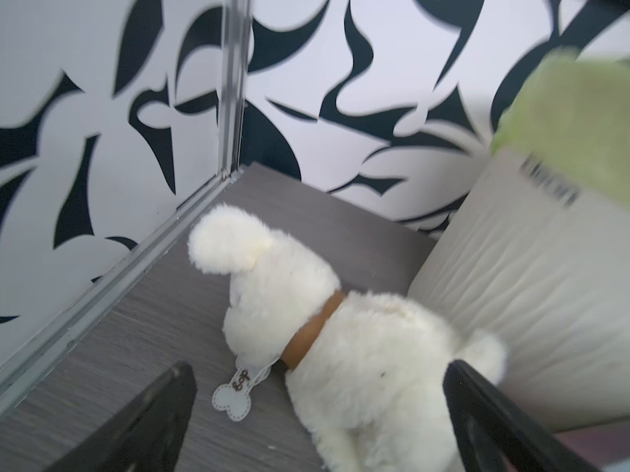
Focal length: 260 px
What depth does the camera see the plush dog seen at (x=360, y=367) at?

About 179mm

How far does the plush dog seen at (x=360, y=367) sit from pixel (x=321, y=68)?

About 402mm

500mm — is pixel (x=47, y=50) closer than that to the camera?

Yes

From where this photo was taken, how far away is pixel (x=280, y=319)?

About 201mm

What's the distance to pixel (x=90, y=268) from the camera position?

About 318mm

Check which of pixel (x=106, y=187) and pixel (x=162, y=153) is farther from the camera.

Pixel (x=162, y=153)

